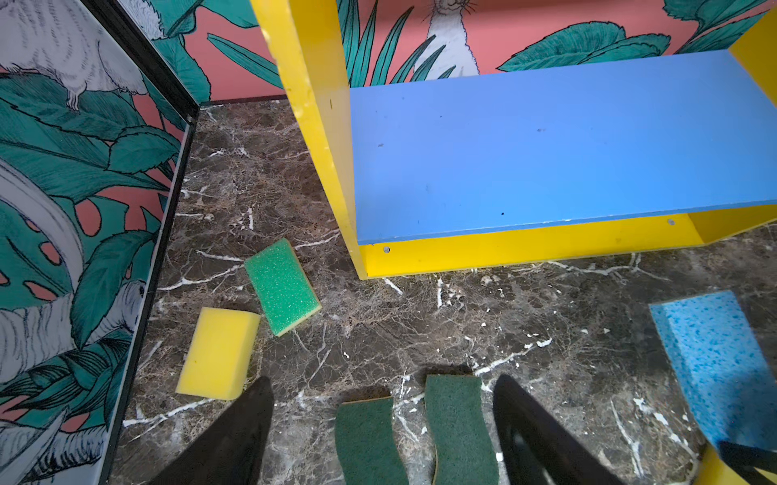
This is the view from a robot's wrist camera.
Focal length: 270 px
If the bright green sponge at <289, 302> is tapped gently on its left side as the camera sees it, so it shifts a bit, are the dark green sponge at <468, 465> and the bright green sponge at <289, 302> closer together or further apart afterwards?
closer together
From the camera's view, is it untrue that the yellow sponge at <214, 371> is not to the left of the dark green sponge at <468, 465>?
yes
